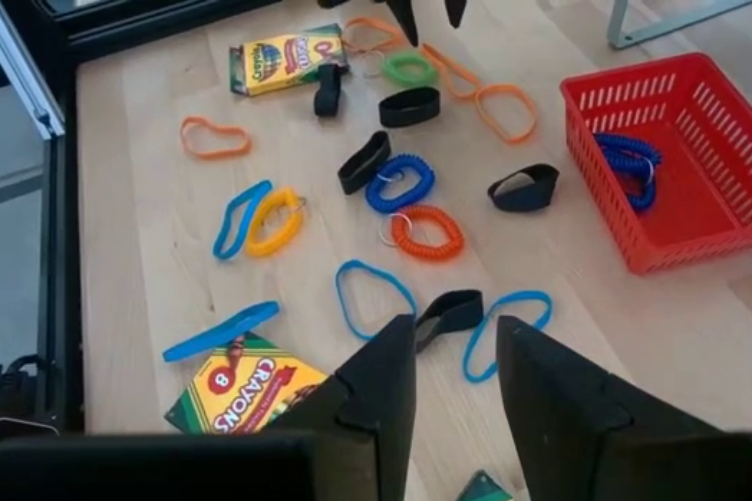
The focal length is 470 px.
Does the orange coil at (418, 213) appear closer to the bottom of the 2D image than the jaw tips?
No.
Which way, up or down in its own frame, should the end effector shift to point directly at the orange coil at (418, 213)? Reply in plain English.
To aim directly at the orange coil at (418, 213), the end effector must shift, in its own frame, down.
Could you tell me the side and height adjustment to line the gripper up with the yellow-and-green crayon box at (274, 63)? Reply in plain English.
The planar move that aligns the end effector with the yellow-and-green crayon box at (274, 63) is 15.1 cm left and 7.2 cm up.
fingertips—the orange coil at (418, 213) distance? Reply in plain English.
Measured from the fingertips, the orange coil at (418, 213) is 25.1 cm away.
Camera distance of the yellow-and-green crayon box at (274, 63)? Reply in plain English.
The range from the camera to the yellow-and-green crayon box at (274, 63) is 45.1 cm.
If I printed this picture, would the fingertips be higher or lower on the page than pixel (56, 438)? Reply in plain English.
The fingertips are higher in the picture.
